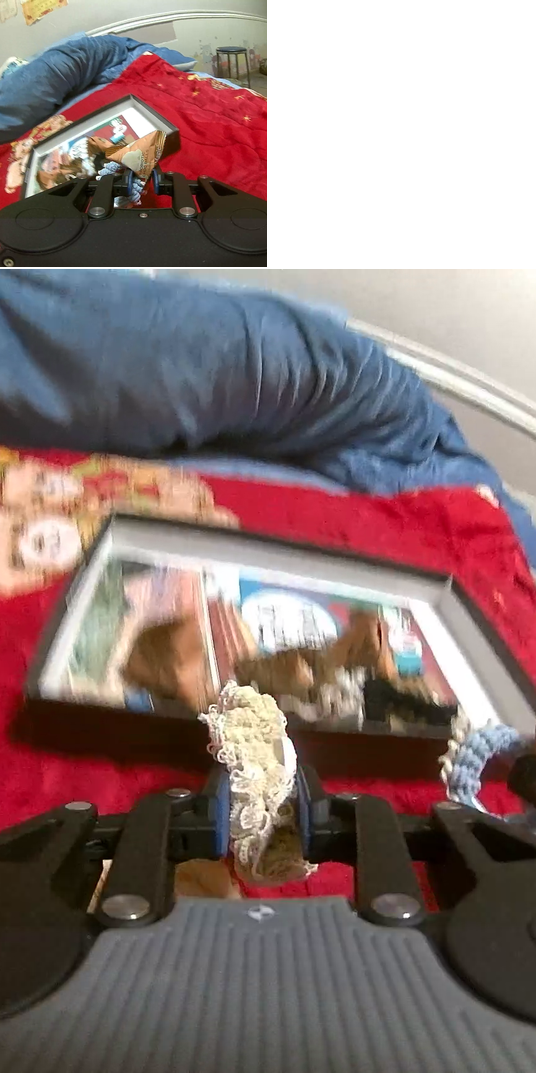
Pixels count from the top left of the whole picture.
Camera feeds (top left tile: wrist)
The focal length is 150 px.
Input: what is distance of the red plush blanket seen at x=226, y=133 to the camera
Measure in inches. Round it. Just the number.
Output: 9
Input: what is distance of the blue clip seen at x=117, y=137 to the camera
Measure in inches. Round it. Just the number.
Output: 13
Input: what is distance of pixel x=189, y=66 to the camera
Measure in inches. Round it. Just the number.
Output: 24
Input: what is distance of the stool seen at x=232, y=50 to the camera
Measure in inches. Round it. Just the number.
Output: 37
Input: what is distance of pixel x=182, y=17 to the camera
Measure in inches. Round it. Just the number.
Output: 40
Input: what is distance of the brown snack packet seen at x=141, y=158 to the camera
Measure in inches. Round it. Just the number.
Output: 5
